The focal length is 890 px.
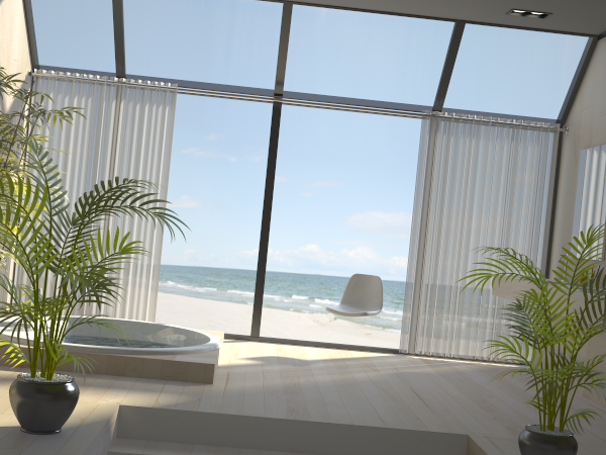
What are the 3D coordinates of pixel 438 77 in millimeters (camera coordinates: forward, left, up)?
(17801, -2701, 2982)

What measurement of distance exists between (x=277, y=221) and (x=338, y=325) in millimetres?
2410

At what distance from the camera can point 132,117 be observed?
24.7ft

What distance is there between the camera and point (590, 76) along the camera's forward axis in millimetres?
7242

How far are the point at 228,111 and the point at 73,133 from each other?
412 inches

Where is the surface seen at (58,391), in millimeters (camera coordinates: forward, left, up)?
(3839, 1053, -706)

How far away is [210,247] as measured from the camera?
17.8 m

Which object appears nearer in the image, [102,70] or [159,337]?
[159,337]

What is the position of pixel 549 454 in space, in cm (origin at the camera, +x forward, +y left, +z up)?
(387, -107, -98)

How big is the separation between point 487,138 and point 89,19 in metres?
11.3

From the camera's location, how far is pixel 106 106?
7.49m

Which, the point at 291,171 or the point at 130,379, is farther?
the point at 291,171

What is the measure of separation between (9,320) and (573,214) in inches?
176

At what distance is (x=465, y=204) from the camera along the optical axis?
7.60 meters

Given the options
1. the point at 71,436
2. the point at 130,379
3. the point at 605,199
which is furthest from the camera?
the point at 605,199

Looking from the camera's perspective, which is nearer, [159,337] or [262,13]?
[159,337]

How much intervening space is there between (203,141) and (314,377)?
1215 cm

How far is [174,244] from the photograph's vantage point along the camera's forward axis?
17627 mm

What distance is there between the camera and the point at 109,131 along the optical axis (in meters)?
7.45

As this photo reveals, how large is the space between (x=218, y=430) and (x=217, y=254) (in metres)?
13.2

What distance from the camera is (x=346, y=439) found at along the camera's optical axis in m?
4.68

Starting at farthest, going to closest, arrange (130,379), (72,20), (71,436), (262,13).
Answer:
1. (262,13)
2. (72,20)
3. (130,379)
4. (71,436)

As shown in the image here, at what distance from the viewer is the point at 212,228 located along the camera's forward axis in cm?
1778
